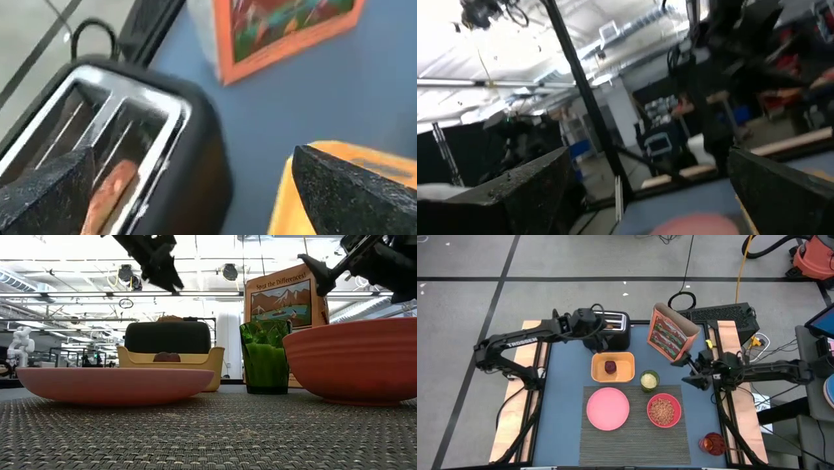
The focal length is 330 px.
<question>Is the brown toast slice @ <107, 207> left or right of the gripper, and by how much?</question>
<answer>left 1.8 inches</answer>
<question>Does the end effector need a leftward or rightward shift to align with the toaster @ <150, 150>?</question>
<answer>left</answer>
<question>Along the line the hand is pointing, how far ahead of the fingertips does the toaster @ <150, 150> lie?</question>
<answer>around 3.2 inches</answer>
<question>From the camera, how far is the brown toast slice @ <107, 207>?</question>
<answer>around 7.1 inches</answer>
